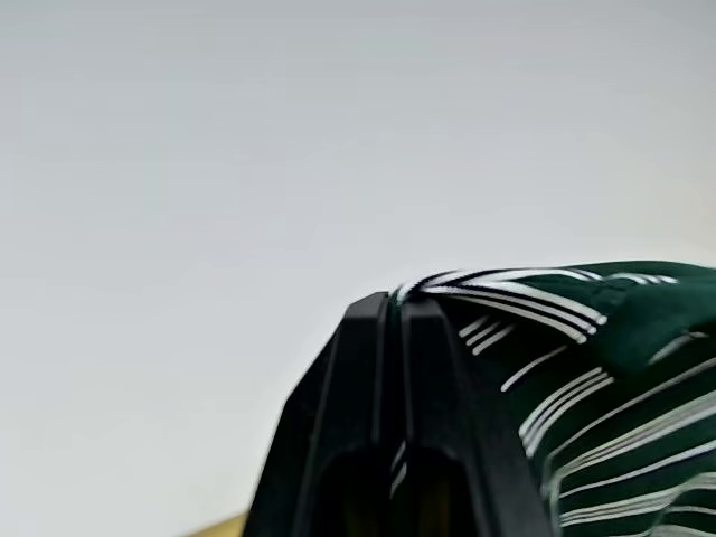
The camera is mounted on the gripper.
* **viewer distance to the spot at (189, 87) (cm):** 33.8
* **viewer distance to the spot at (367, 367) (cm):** 6.4
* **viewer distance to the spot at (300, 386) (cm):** 6.3
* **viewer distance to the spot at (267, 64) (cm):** 35.7
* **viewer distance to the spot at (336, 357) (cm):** 6.6
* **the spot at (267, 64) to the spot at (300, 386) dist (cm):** 39.9
